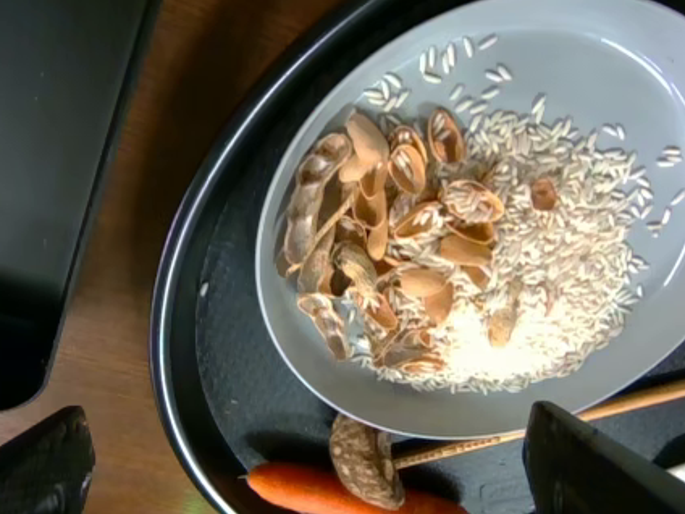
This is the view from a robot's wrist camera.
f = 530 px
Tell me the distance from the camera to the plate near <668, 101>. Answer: 19.4 cm
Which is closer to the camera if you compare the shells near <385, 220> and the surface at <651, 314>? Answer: The shells near <385, 220>
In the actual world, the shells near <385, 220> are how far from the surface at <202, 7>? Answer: 9.5 cm
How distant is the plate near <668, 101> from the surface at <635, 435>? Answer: 18.2 cm
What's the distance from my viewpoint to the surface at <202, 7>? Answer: 16.5 cm
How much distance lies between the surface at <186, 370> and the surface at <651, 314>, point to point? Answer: 20.6 cm
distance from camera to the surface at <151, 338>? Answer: 20.7 cm
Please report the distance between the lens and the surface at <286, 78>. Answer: 16.2 cm
